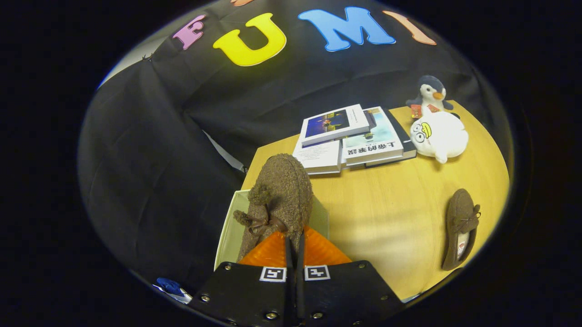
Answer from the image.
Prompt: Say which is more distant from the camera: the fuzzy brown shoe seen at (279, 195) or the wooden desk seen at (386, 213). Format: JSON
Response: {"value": "wooden desk"}

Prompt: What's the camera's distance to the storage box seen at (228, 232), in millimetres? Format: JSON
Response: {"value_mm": 289}

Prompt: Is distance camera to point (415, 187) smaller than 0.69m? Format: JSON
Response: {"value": true}

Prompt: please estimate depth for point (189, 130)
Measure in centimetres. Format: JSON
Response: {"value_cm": 75.5}

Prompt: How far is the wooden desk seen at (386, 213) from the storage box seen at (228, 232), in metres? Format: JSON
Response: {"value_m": 0.377}

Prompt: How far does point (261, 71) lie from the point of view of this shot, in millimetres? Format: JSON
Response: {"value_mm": 529}

